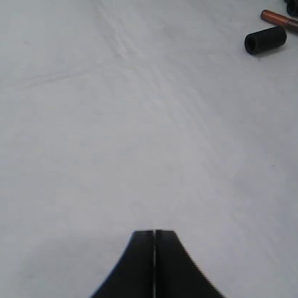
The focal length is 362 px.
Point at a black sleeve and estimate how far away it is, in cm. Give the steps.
Pixel: (265, 40)
Edge pixels: (245, 46), (286, 34)
Span in pixels = √((286 - 245)² + (46 - 34)²) = 43 px
True span ≈ 3.9 cm
Distance from the camera = focal length · true span / span in pixels = 362 · 3.9 / 43 = 32.8 cm
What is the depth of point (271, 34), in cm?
33.2
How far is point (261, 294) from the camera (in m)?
0.202
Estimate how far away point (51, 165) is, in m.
0.245
